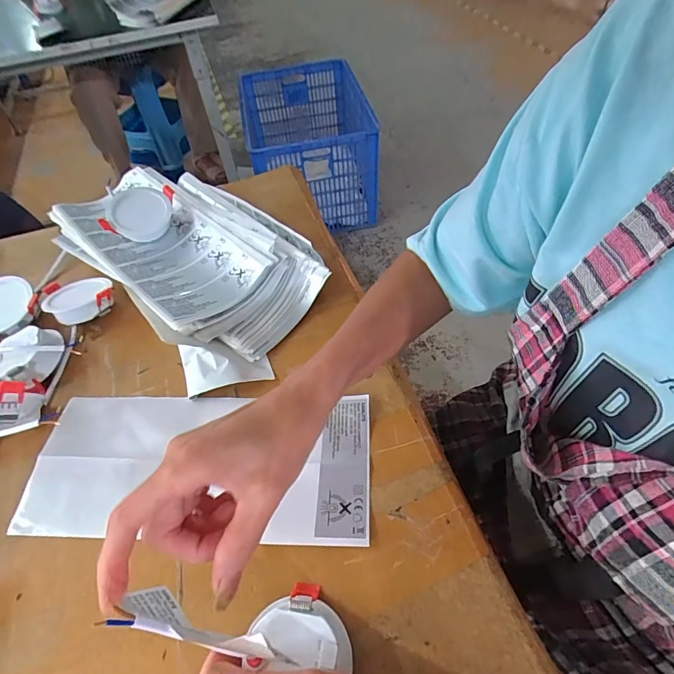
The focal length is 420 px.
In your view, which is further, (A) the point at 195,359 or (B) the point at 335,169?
(B) the point at 335,169

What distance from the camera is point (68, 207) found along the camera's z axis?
0.550m

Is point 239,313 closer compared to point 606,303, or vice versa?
point 606,303

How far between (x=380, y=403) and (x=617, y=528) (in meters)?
0.204

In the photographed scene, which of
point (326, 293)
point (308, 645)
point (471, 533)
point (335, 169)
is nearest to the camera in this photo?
point (308, 645)

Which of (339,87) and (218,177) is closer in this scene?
(218,177)

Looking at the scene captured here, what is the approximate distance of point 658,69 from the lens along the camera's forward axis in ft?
0.612

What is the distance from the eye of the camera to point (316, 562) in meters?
0.317

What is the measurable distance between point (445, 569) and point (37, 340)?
43.3 centimetres

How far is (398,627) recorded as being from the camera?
0.288 meters

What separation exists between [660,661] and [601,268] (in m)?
0.277

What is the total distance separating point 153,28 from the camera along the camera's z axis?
1136 mm

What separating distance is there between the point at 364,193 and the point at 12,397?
1.582 m

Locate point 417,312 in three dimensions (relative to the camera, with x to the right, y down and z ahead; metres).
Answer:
(0.070, -0.021, 0.364)

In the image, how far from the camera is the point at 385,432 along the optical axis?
37.5 centimetres

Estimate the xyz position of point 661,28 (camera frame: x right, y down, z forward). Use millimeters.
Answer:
(140, -133, 181)

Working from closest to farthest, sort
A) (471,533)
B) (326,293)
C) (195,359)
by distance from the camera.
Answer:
(471,533), (195,359), (326,293)

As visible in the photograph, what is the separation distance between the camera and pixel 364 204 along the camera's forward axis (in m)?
1.783

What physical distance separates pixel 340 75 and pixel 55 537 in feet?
6.871

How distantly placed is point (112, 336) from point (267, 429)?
325 mm

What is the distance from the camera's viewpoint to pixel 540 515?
35.5 cm

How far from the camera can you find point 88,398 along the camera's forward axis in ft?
1.380

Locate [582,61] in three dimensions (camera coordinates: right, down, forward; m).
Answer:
(0.128, -0.143, 0.220)
